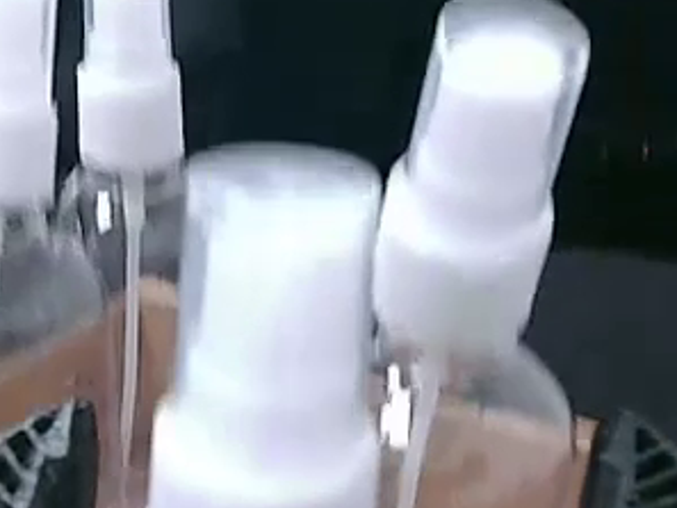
- which farther pixel <313, 19> or pixel <144, 285>: pixel <313, 19>
- more distant of pixel <30, 71> / pixel <99, 190>: pixel <99, 190>
- lens-to-pixel <669, 358> distance: 331 mm
